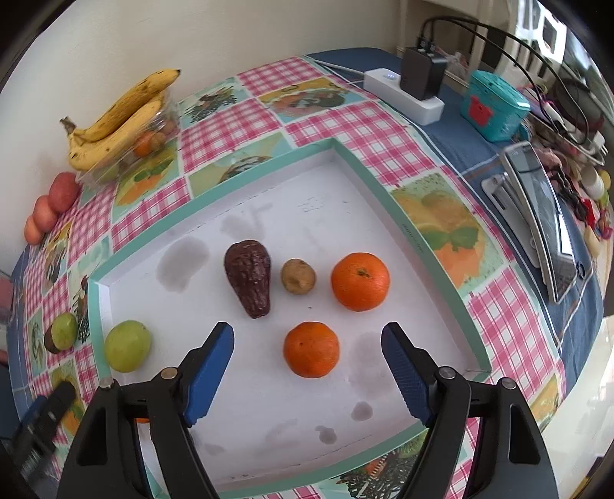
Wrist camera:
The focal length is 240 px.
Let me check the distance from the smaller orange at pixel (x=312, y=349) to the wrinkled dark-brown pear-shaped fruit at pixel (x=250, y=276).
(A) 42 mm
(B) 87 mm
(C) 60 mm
(C) 60 mm

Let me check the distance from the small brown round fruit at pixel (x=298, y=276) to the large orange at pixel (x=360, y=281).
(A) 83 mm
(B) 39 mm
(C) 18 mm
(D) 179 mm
(B) 39 mm

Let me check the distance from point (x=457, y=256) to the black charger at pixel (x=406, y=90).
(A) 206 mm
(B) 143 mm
(A) 206 mm

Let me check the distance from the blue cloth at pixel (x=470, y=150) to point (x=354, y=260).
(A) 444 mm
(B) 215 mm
(B) 215 mm

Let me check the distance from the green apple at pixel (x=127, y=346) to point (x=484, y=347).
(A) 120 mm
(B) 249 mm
(B) 249 mm

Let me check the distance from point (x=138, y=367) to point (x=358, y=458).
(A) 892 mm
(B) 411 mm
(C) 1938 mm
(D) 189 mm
(D) 189 mm

